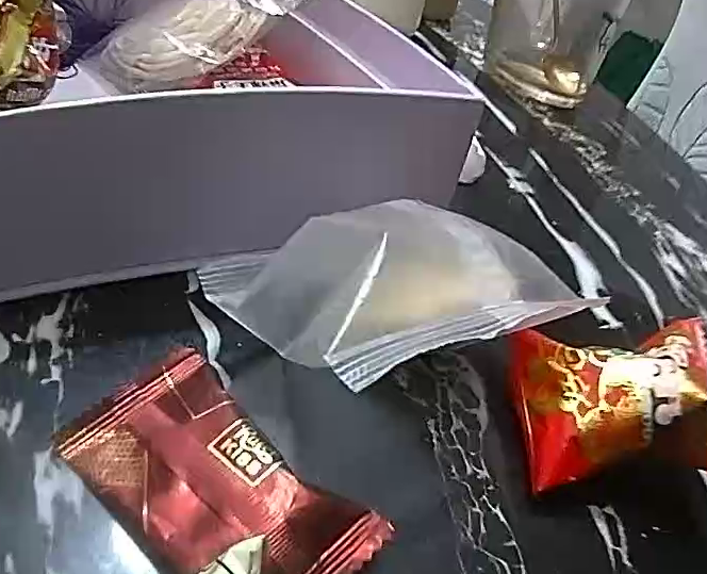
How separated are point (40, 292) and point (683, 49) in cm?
50.6

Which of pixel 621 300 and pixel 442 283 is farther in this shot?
pixel 621 300

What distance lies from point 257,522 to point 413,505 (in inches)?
1.68

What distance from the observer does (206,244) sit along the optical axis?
0.621 ft

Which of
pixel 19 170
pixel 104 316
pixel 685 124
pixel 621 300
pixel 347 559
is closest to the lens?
pixel 347 559

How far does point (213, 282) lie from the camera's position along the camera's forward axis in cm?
18.7

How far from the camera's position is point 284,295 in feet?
0.495

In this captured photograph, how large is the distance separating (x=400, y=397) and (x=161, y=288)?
0.075 meters

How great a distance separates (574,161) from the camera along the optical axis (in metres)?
0.342

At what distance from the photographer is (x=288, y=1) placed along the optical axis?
0.889ft

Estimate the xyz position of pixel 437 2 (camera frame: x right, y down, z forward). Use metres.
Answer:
(0.075, -0.227, 0.484)

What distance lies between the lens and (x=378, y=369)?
0.399ft

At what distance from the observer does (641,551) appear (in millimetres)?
158

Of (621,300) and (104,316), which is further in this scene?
(621,300)

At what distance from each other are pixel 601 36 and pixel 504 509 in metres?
0.329

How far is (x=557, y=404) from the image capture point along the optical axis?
0.163 m

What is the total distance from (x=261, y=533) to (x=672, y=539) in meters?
0.122

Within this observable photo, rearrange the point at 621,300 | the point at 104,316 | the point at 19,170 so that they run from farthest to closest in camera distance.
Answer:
the point at 621,300 → the point at 104,316 → the point at 19,170

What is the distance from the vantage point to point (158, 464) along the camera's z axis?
0.132 meters

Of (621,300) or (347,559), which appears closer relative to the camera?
(347,559)

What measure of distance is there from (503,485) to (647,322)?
0.119 m

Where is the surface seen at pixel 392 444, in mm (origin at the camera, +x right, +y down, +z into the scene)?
(10, 39, 162)

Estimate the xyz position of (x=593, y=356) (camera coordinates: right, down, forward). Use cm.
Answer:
(6.4, 1.5, 16.6)
